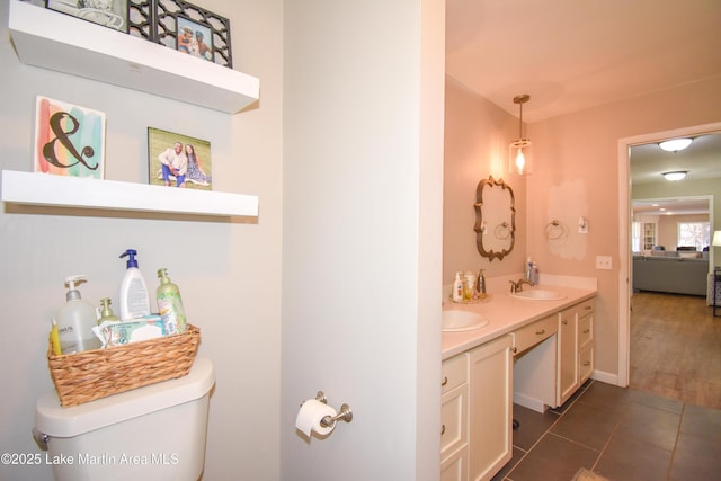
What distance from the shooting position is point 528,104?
2.72m

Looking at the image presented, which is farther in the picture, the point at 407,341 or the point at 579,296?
the point at 579,296

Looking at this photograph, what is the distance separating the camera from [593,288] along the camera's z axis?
108 inches

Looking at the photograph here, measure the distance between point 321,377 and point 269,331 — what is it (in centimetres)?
32

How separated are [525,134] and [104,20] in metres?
3.33

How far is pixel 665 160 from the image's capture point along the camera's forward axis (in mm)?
4840

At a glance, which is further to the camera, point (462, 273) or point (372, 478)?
point (462, 273)

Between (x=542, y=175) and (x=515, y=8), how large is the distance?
1870 millimetres

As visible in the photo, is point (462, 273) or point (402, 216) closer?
point (402, 216)

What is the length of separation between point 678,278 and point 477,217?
754 centimetres

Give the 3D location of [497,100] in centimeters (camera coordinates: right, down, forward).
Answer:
(118, -121, 265)

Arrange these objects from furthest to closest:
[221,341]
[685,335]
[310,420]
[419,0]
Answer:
[685,335] → [221,341] → [310,420] → [419,0]

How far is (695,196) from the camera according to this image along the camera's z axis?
6.57m

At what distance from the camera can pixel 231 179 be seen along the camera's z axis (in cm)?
117

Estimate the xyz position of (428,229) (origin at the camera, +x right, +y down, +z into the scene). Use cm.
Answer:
(19, -3, 84)

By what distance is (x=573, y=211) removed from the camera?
2.87m

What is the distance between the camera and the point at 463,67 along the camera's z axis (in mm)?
2145

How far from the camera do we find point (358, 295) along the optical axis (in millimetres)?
972

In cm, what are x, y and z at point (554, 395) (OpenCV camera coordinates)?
(137, 110, 217)

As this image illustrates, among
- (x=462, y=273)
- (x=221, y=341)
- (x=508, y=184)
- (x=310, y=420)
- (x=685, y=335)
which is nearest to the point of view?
(x=310, y=420)

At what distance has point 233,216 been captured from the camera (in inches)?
46.9

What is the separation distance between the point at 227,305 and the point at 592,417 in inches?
102

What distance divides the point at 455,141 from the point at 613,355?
2.34 meters
